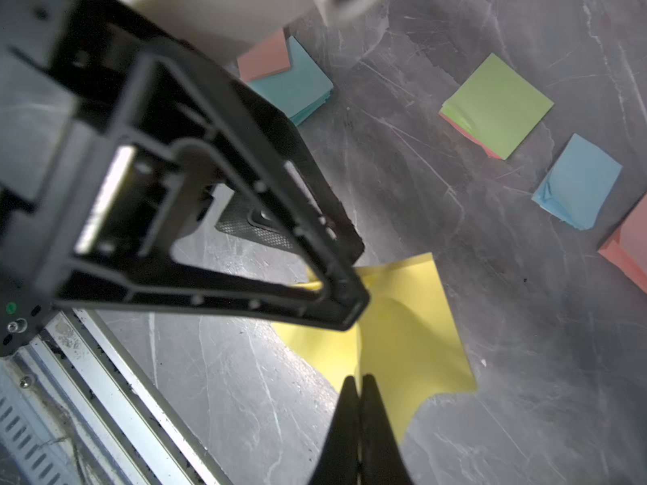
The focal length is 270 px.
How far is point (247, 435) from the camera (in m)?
0.25
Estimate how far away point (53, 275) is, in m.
0.06
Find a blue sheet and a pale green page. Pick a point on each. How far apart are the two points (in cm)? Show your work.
Blue sheet: at (572, 192), depth ≈ 24.0 cm
Pale green page: at (497, 106), depth ≈ 25.6 cm
Gap in the image plane ≈ 9.7 cm
Depth gap = 25.6 - 24.0 = 1.6 cm
Distance = √(gap in the image plane² + depth gap²) = √(9.7² + 1.6²) = 9.8 cm
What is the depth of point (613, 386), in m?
0.23
